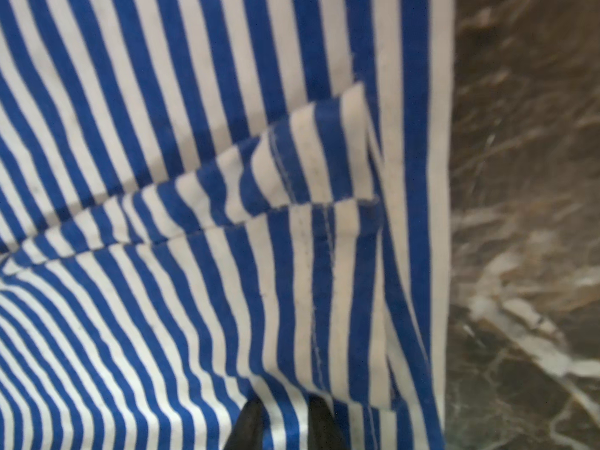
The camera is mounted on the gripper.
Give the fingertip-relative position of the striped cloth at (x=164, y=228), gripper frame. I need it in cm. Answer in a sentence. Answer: The arm brings its fingertips to the striped cloth at (x=164, y=228) by translating the gripper 3.2cm to the left, 6.0cm up and 0.6cm forward.
